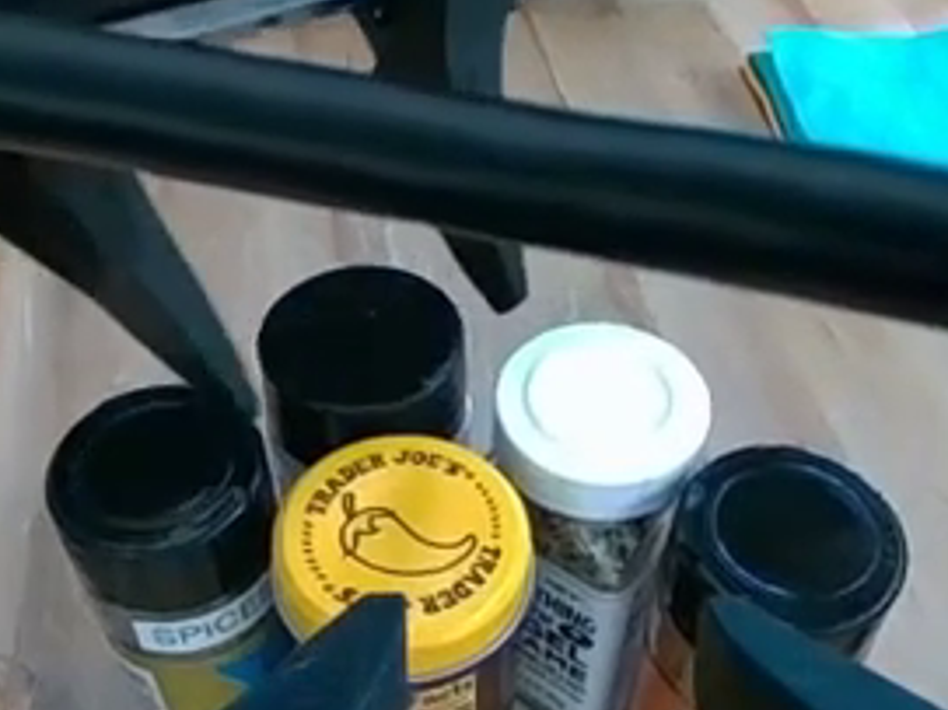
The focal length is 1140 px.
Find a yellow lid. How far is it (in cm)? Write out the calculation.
Pixel: (404, 526)
Edges: (283, 503), (528, 599)
Size in the image = sqrt((528 - 283)^2 + (599 - 503)^2) = 263 px
Real size ≈ 4.9 cm
Depth = focal length * real size / size in the image = 1140 * 4.9 / 263 = 21.2 cm
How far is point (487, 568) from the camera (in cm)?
20.8
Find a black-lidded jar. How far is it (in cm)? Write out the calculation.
Pixel: (162, 491)
Edges: (91, 595), (271, 508)
Size in the image = sqrt((271 - 91)^2 + (595 - 508)^2) = 200 px
Real size ≈ 4.0 cm
Depth = focal length * real size / size in the image = 1140 * 4.0 / 200 = 22.8 cm
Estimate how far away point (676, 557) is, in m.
0.220
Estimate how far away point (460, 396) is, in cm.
24.5
